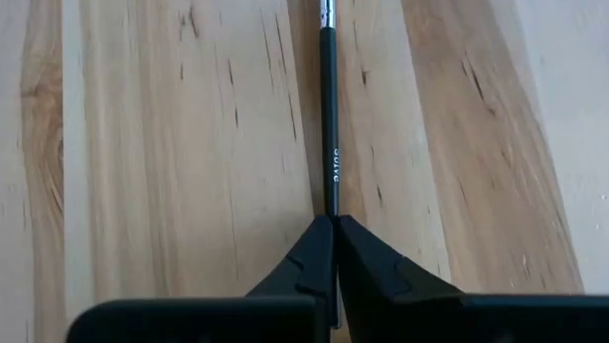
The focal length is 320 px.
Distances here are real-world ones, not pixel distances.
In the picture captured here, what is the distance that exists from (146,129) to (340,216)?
5.7cm

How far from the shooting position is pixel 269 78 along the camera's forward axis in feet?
0.28

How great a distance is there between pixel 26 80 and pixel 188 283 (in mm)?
72

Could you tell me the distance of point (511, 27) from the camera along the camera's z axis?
9.4 centimetres

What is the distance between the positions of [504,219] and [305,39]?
7.5 centimetres

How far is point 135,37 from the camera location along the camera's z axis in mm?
87

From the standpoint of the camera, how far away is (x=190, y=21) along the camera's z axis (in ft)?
0.29

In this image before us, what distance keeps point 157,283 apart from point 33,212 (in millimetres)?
40

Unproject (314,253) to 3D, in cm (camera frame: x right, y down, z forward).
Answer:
(0.2, 1.9, 7.5)

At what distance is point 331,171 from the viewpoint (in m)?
0.08

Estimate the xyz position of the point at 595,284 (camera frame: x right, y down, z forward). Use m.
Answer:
(0.083, 0.032, 0.090)

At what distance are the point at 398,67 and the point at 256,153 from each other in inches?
1.84

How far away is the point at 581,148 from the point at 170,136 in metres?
0.12

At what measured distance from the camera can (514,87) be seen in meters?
0.09

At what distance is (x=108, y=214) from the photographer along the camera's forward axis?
8.4cm

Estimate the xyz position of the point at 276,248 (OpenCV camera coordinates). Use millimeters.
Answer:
(-7, 20, 84)

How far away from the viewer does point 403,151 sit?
8.8 cm

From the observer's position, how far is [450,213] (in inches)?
3.55
